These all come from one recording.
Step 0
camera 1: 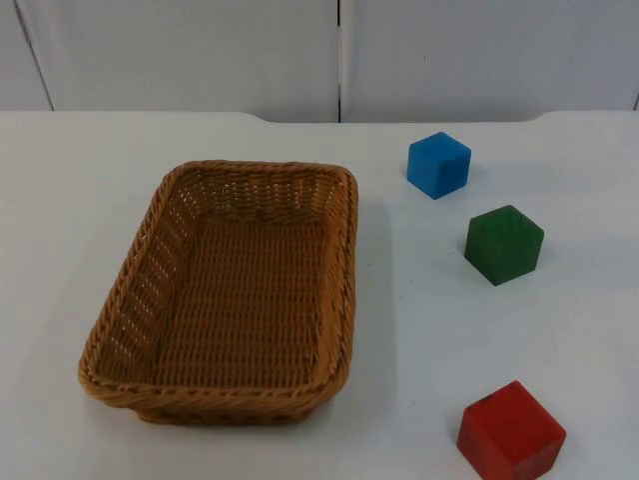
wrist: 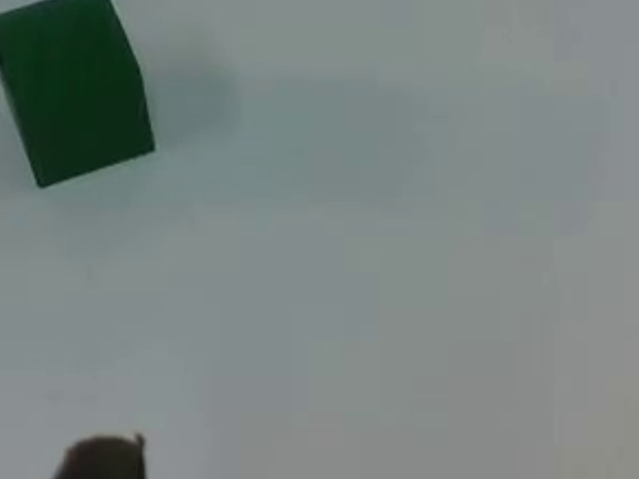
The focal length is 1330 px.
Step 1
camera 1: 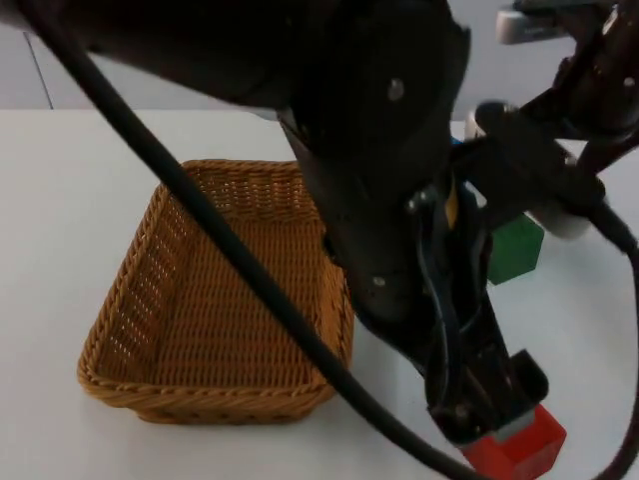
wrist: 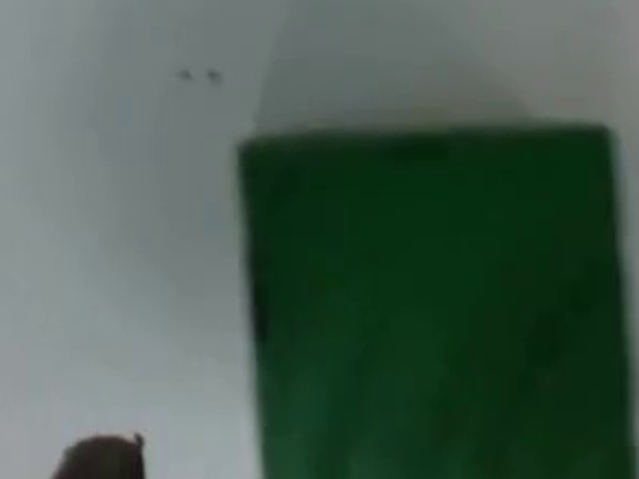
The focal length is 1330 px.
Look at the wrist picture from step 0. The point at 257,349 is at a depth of 18.6 inches.
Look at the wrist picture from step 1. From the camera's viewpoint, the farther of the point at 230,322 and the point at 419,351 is the point at 230,322.
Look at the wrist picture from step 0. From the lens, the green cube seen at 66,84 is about 18.8 inches away.
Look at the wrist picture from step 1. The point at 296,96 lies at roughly 8.8 inches from the camera.
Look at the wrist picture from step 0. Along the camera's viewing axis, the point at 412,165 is 20.3 inches out.
